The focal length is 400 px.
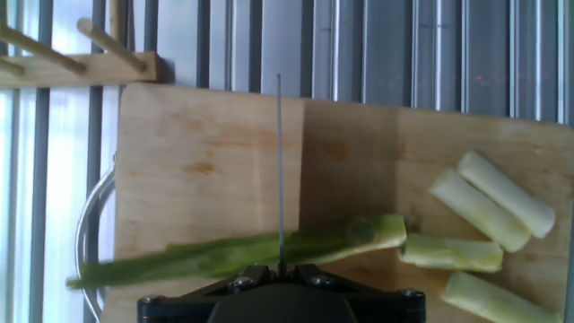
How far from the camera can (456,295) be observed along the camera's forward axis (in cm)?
27.0

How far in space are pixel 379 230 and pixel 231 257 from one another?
3.96 inches

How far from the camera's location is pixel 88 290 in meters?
0.29

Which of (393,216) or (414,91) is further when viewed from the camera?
(414,91)

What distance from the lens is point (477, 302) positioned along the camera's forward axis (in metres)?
0.27

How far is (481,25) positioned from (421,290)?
0.20 m

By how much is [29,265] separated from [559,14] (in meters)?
0.44

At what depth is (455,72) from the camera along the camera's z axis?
305mm

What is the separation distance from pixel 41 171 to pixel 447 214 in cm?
29.1

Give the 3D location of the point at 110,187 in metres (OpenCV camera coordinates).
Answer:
(-0.129, 0.021, 0.294)

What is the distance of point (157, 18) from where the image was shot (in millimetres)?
303

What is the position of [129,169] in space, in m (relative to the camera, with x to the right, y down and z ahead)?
(-0.111, 0.008, 0.282)

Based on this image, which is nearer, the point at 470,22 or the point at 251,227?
the point at 251,227

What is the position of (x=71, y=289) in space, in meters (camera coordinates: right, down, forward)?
(-0.152, 0.091, 0.283)

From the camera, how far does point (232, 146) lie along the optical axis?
0.28m

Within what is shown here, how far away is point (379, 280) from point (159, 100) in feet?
0.65

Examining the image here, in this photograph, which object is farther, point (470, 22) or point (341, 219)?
point (470, 22)

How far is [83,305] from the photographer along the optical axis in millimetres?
294

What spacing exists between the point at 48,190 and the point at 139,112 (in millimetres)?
91

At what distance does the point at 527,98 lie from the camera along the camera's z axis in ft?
1.00

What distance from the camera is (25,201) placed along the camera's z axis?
296 mm
